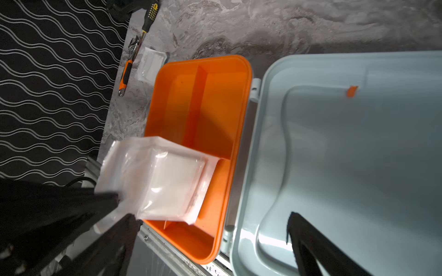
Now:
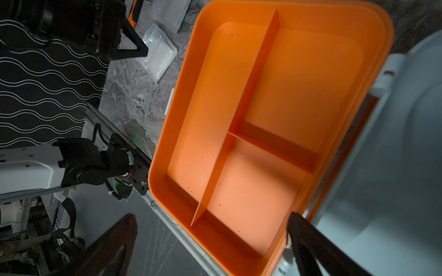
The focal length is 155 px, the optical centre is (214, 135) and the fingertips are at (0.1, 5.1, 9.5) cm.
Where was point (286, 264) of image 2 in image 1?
[227, 233]
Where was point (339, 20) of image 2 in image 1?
[230, 65]
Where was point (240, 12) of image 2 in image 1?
[182, 69]
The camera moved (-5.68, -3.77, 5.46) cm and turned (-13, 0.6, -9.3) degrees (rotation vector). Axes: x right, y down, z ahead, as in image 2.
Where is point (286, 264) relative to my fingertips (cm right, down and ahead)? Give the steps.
Same point in image 1: (227, 233)
Lens distortion: small
With the camera's turn undone = (227, 233) rotated by (13, -0.6, 9.3) degrees = (212, 190)
Parallax in x = 212 − 286 = -74 px
Pixels from centre = 212 − 214 = -2 px
Depth = (focal length × move right − pixels from centre × move ahead) / parallax = (155 × (-5.68) − (-2) × 5.46) / (-74) = (-880.4 − (-10.92)) / (-74) = -869.48 / (-74) = 11.7 cm
Right of the camera ≈ 5.5 cm
Down from the camera ≈ 9.2 cm
Offset = (right, down, depth) − fingertips = (5.5, 9.2, 11.7) − (0.1, 5.1, 9.5) = (5.4, 4.1, 2.2) cm
Would closing now pinch that exact spot? no
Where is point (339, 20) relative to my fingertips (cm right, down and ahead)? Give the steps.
Same point in image 1: (230, 65)
Lens distortion: small
With the camera's turn undone = (230, 65) rotated by (13, -0.6, 9.3) degrees = (246, 21)
Parallax in x = 246 − 339 = -93 px
Pixels from centre = 246 − 214 = 32 px
Depth = (focal length × move right − pixels from centre × move ahead) / parallax = (155 × (-5.68) − 32 × 5.46) / (-93) = (-880.4 − 174.72) / (-93) = -1055.12 / (-93) = 11.3 cm
Right of the camera ≈ 9.2 cm
Down from the camera ≈ -7.8 cm
Offset = (right, down, depth) − fingertips = (9.2, -7.8, 11.3) − (0.1, 5.1, 9.5) = (9.1, -12.9, 1.8) cm
Would closing now pinch that exact spot? no
